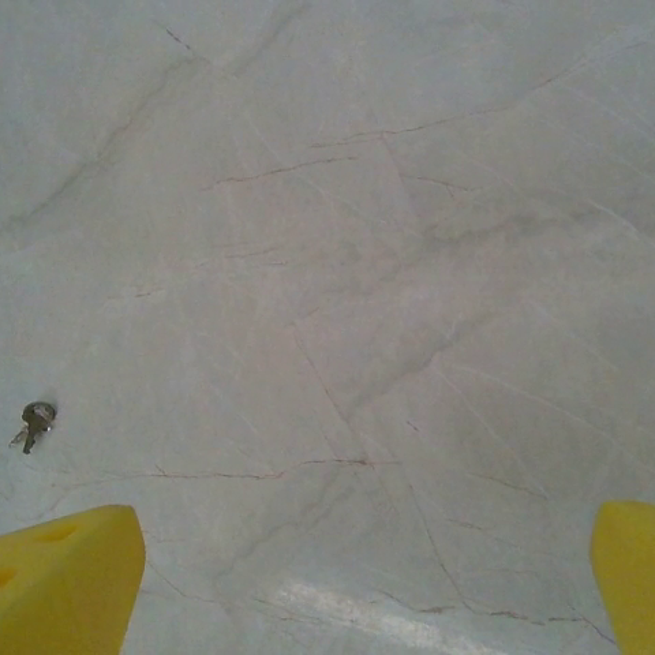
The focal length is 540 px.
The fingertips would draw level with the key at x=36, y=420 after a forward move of 14.6cm.
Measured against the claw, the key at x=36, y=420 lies left.
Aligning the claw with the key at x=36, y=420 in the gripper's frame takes 16.0cm to the left and 8.3cm down.
